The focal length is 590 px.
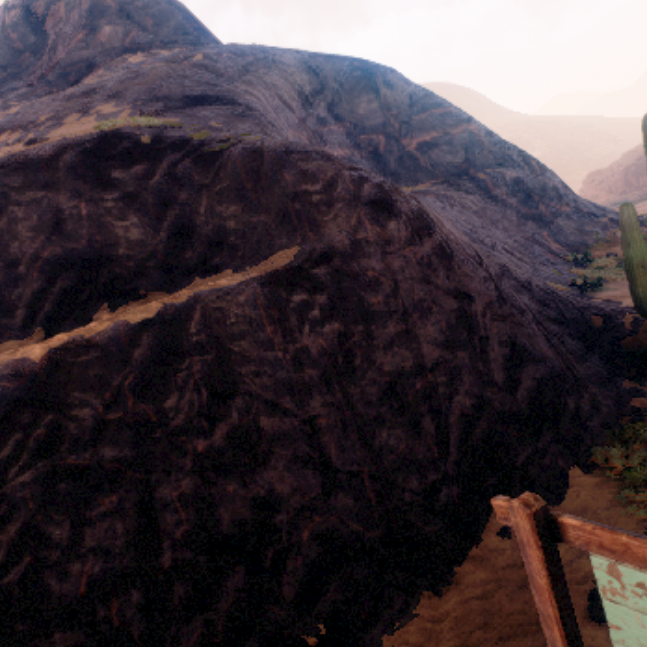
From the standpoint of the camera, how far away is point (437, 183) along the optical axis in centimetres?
2483

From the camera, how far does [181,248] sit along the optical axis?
9.21m

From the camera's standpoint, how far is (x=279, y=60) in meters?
24.5

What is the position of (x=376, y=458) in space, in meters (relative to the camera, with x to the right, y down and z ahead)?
(0.64, 1.64, 6.94)

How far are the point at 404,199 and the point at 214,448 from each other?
202 inches

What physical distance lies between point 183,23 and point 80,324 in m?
26.1

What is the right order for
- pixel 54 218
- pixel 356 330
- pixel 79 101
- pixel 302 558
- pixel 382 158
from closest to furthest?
pixel 302 558
pixel 356 330
pixel 54 218
pixel 79 101
pixel 382 158

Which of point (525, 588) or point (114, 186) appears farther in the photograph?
point (114, 186)

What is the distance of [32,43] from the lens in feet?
98.0

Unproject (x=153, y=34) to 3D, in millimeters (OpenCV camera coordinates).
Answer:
(-7585, -12679, 28743)

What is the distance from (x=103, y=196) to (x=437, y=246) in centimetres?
519

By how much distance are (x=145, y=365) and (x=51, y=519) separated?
1.88 metres

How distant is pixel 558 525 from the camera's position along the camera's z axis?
106 inches

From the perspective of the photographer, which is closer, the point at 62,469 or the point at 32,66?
the point at 62,469

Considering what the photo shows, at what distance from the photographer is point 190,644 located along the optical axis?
4823 mm

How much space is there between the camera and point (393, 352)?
25.6 feet

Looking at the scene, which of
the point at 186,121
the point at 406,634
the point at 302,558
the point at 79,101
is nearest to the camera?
the point at 406,634

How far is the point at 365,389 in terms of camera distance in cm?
740

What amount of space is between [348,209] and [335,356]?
8.73 feet

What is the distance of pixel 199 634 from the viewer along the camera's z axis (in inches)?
193

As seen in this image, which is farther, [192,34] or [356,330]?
[192,34]

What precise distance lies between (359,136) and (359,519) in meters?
22.0

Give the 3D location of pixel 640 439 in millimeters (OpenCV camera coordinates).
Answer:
(4155, 1547, 7576)
